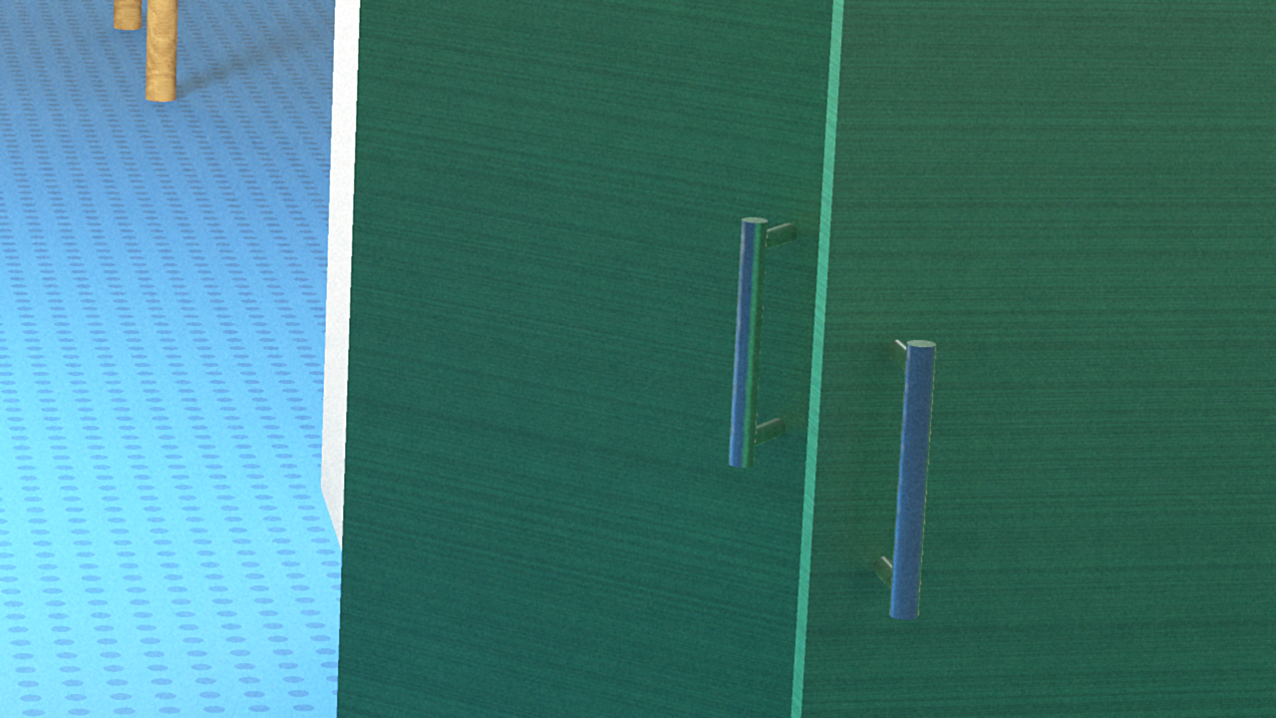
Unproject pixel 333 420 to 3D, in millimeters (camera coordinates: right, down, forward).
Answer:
(-187, 38, 2636)

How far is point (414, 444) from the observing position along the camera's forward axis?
1.932m

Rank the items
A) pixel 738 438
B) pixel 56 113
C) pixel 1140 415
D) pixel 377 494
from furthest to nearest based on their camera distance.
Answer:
1. pixel 56 113
2. pixel 377 494
3. pixel 738 438
4. pixel 1140 415

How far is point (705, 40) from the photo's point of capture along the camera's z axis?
71.38 inches

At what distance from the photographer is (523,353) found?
189.1 cm

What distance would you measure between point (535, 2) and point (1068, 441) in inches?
13.87

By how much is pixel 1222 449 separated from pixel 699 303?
27.8 cm

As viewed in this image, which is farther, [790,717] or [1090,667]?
[790,717]

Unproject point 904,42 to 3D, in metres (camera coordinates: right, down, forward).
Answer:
(0.099, -0.117, 1.585)

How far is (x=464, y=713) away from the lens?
1945 millimetres

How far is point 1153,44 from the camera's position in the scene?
63.27 inches

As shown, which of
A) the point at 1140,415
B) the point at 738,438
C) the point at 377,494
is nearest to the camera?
the point at 1140,415

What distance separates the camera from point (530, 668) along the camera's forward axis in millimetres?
1921

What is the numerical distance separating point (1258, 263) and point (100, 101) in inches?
95.04

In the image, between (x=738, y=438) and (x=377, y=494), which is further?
(x=377, y=494)

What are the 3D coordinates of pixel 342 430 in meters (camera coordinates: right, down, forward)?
(-0.178, 0.043, 2.582)

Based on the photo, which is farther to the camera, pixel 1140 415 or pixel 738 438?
pixel 738 438

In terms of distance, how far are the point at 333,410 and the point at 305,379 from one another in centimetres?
34.4

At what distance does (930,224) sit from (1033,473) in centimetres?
10.8

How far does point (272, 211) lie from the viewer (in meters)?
3.503

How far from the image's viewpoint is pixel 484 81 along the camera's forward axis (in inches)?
73.85

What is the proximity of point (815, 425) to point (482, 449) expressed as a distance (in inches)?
12.77

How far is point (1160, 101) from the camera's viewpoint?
161.3 centimetres
